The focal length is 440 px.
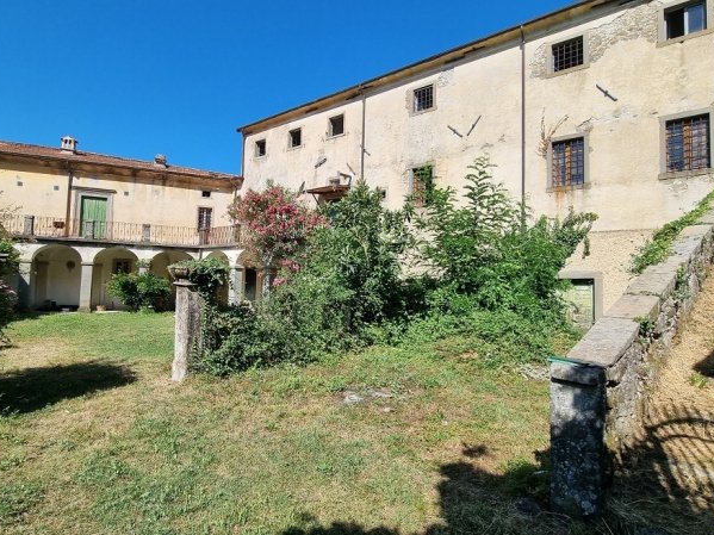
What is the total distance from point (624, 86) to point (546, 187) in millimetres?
2730

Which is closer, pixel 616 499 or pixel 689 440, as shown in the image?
pixel 616 499

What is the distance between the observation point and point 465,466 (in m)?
3.66

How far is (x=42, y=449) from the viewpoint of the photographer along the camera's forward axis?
3650mm

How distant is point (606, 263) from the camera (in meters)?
10.6

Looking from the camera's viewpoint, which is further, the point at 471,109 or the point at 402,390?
the point at 471,109

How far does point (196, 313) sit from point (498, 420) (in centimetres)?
416

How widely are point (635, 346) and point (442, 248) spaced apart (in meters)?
5.16

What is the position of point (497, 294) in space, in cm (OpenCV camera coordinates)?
(247, 49, 804)

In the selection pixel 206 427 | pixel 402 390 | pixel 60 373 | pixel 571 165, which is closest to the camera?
pixel 206 427

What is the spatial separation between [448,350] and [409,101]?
10137 mm

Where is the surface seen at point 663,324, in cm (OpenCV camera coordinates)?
(302, 57, 461)

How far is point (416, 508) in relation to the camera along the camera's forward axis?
3.03 meters

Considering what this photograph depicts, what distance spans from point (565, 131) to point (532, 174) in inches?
48.9

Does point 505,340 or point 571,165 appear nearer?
point 505,340

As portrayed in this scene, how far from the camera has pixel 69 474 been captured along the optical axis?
3245 mm

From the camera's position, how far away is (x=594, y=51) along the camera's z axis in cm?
1121

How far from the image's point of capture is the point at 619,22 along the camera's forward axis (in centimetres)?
1093

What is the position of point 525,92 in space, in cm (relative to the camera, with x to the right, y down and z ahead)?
(444, -468, 1213)

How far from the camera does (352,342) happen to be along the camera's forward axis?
7.41m

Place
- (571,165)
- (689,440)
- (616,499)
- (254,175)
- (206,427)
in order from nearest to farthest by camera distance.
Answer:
(616,499) < (689,440) < (206,427) < (571,165) < (254,175)

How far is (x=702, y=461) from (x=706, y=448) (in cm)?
16

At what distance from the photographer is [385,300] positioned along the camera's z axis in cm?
832
